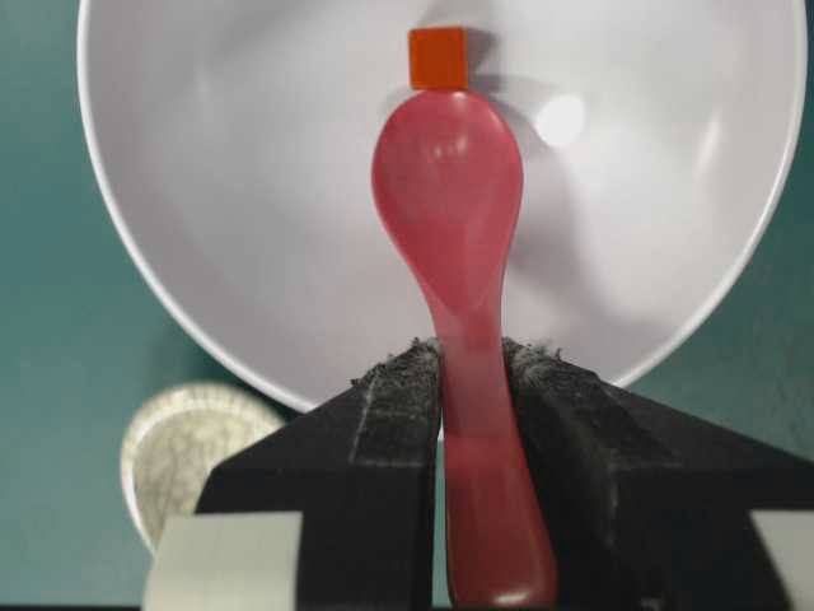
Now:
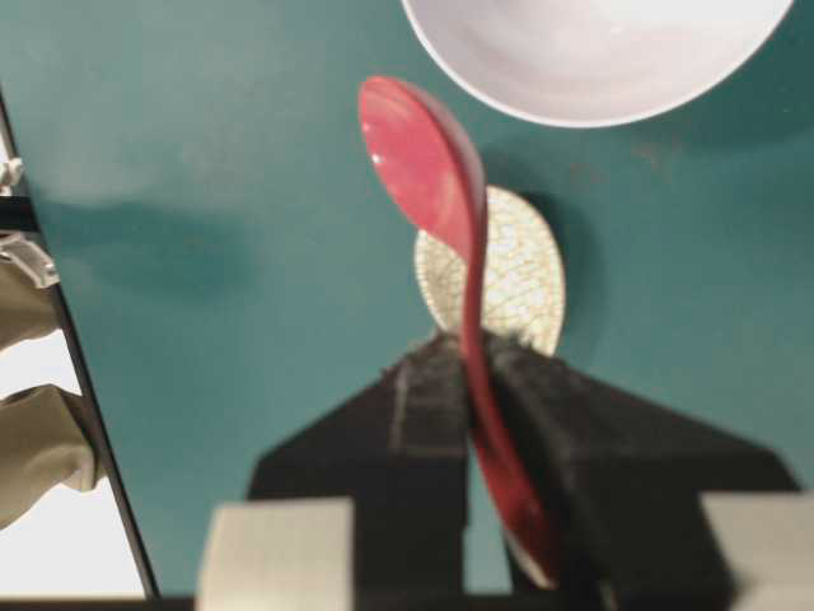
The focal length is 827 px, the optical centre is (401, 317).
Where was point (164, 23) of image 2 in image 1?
out of view
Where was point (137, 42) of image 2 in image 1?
out of view
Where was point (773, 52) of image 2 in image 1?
hidden
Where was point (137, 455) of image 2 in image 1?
out of view
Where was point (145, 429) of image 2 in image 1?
out of view
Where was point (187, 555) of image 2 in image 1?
out of view
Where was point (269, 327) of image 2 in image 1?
out of view
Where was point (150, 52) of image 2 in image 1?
out of view
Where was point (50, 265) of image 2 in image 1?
out of view
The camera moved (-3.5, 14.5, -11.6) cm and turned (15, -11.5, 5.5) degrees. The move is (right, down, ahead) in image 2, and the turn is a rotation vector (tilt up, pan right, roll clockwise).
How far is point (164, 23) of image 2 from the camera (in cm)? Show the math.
In image 1: out of view, so can't triangulate
Depth ~ 42.3 cm
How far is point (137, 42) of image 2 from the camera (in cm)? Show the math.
In image 1: out of view, so can't triangulate
Depth ~ 42.9 cm
